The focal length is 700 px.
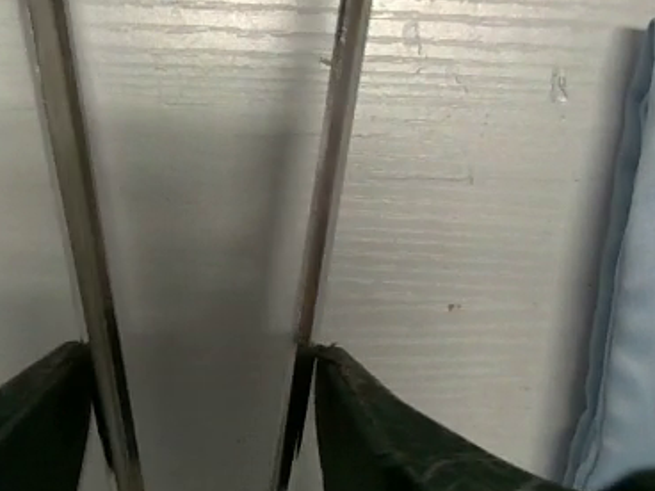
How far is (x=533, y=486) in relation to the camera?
7.7cm

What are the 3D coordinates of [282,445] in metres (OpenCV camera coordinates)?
(-0.011, 0.048, 0.164)

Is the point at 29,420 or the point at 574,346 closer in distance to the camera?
the point at 29,420

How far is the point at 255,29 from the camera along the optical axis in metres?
0.144

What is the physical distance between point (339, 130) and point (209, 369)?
6.0 centimetres

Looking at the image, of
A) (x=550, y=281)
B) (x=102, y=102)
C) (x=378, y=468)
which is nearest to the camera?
(x=378, y=468)

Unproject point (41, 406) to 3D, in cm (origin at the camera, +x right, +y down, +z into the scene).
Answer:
(-4.6, 2.6, 10.6)

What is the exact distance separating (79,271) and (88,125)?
1.25 inches

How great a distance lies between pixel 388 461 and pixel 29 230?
0.099 metres

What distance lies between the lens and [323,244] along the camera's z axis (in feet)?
0.511

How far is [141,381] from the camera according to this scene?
0.156m

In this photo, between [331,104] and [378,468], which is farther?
[331,104]

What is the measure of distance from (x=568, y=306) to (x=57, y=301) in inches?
4.55

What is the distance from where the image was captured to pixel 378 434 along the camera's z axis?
94mm

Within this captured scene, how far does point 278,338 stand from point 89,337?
0.140ft

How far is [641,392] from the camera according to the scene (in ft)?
0.534

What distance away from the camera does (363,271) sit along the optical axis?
6.23 inches

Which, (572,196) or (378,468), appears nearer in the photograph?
(378,468)

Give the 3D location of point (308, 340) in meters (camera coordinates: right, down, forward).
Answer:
(-0.004, 0.022, 0.160)

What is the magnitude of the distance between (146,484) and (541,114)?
0.402 feet

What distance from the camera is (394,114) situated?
0.152 m

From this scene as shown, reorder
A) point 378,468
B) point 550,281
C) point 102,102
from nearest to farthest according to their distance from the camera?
1. point 378,468
2. point 102,102
3. point 550,281

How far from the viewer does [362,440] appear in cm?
9.7
